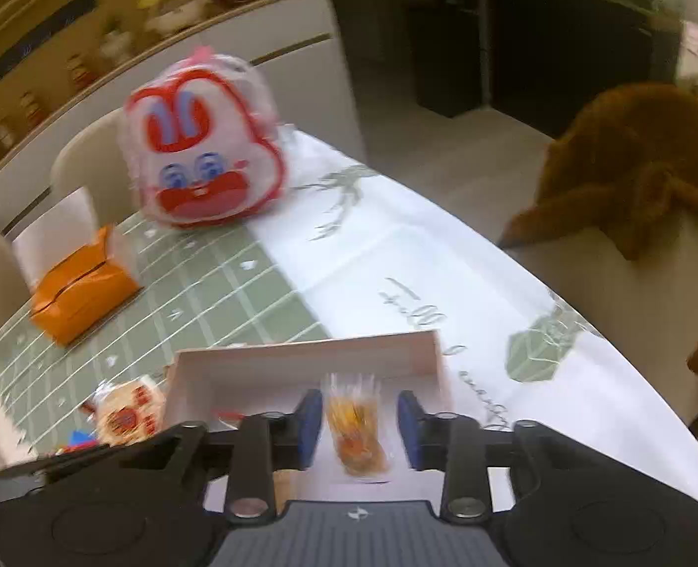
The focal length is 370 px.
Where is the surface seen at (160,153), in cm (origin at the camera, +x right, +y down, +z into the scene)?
(-21.5, -15.2, 36.8)

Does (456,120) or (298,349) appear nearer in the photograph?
(298,349)

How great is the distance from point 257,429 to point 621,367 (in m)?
0.287

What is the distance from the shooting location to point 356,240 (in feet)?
1.245

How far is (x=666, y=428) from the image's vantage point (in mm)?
191

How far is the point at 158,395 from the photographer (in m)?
0.277

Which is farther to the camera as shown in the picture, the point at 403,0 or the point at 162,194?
the point at 403,0

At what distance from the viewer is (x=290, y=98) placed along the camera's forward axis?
3.859ft

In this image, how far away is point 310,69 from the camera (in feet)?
3.731

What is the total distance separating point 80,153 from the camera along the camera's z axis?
707mm

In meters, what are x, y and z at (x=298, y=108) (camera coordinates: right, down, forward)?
(-0.181, -0.631, 1.216)

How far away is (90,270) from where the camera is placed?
37.6 centimetres

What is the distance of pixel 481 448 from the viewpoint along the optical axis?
0.074 m

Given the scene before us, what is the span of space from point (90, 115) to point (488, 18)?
1942 mm

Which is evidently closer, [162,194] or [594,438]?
[594,438]

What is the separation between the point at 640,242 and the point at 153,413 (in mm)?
638

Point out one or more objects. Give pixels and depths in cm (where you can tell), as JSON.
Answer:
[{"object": "sweet", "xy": [356, 430]}, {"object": "box", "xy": [304, 361], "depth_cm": 25.6}]

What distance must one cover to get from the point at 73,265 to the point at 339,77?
1.151 metres
